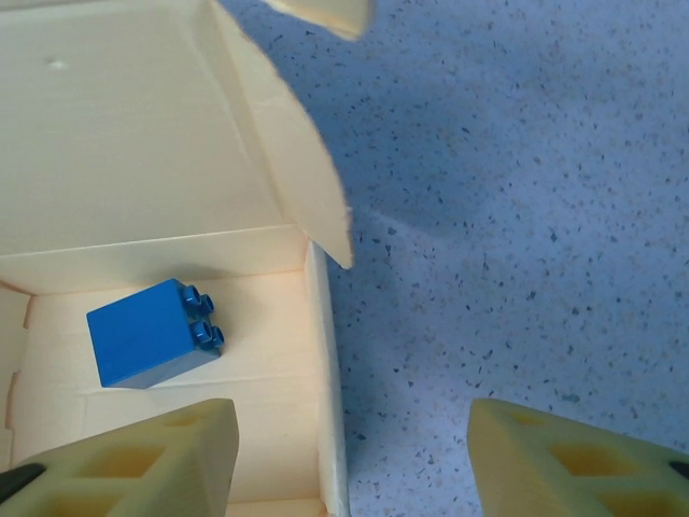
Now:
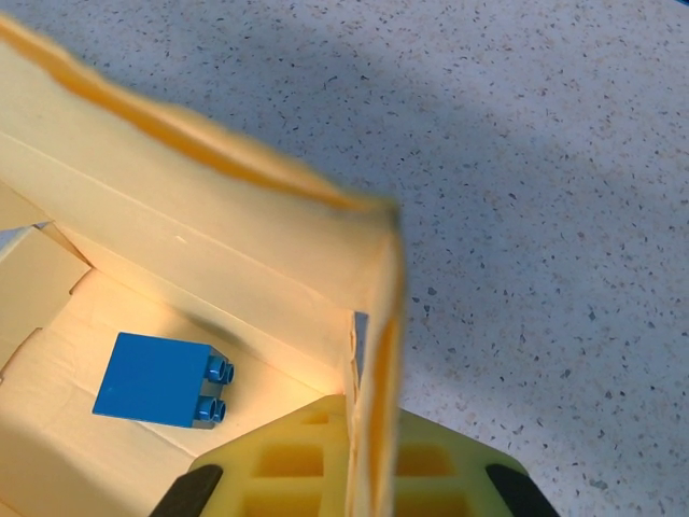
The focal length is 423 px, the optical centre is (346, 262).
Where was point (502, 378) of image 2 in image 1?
[468, 307]
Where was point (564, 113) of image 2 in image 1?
[512, 44]
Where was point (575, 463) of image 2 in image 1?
[546, 380]
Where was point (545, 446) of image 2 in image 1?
[515, 367]
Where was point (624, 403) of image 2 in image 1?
[592, 317]
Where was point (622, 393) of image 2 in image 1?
[589, 308]
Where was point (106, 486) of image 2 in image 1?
hidden
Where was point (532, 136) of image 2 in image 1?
[481, 70]
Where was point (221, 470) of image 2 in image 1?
on the gripper
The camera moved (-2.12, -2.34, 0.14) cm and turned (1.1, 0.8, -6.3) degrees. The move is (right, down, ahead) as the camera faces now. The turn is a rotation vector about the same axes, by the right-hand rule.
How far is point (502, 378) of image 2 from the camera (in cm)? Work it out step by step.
Match in image 1: (468, 307)
Lens distortion: small
With the camera's turn undone = (468, 307) rotated by (-1.1, -0.8, 6.3) degrees = (456, 328)
Disparity in y = 328 - 378 = -50 px
Pixels from centre = 328 - 262 = 66 px
Depth = (focal length * move down - pixels from centre * move ahead) / disparity = (423 * (-2.34) - 66 * 0.14) / (-50) = (-989.82 - 9.24) / (-50) = -999.06 / (-50) = 20.0 cm
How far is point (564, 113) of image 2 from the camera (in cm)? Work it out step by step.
Match in image 1: (512, 44)
Lens distortion: small
With the camera's turn undone = (512, 44) rotated by (-1.1, -0.8, 6.3) degrees = (526, 74)
Disparity in y = 74 - 113 = -39 px
Pixels from centre = 74 - 262 = -188 px
Depth = (focal length * move down - pixels from centre * move ahead) / disparity = (423 * (-2.34) - (-188) * 0.14) / (-39) = (-989.82 - (-26.32)) / (-39) = -963.5 / (-39) = 24.7 cm
